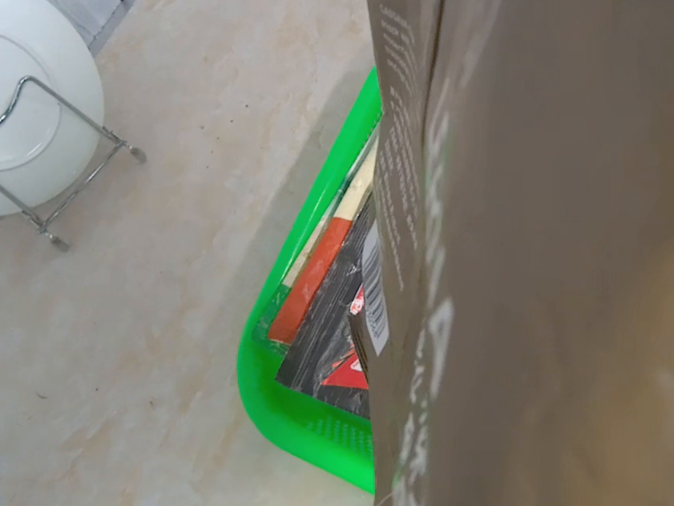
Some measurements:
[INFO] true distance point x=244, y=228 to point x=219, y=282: 5.5cm
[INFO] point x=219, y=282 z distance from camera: 52.6cm
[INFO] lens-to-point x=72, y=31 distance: 51.4cm
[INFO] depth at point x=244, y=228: 53.9cm
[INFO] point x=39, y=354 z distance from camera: 53.8cm
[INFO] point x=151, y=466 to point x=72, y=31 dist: 36.9cm
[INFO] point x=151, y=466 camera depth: 48.4cm
